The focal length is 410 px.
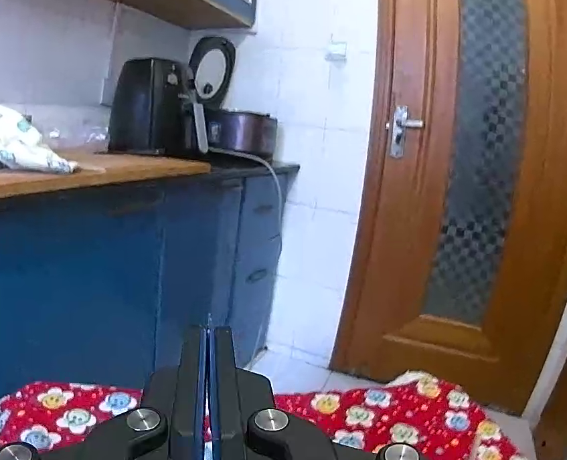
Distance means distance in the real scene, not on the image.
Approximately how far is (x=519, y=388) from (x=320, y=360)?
2.800ft

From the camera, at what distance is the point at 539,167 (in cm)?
124.8

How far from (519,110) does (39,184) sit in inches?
56.26

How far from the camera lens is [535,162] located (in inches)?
49.17

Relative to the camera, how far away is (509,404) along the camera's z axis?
1.385 meters

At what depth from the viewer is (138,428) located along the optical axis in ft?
0.239

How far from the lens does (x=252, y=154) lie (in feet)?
4.507

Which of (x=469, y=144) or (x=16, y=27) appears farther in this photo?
(x=469, y=144)

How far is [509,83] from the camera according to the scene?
123.0 centimetres

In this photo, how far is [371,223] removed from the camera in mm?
1471

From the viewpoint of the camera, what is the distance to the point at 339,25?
1404mm

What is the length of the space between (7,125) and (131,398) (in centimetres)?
49.7

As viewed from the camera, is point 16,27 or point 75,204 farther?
point 16,27

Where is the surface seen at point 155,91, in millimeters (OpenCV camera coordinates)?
(-337, -378, 1039)

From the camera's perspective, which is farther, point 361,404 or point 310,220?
point 310,220

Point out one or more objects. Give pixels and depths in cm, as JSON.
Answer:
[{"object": "red flower-patterned tablecloth", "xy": [387, 408], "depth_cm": 47.6}, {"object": "cutting board", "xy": [45, 182], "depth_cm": 50.8}, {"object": "air fryer", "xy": [153, 107], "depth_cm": 104.4}, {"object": "wooden door", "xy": [474, 160], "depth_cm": 132.0}]

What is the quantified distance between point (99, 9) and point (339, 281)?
4.257 ft

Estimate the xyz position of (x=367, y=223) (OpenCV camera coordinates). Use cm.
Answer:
(30.4, -2.3, 147.6)
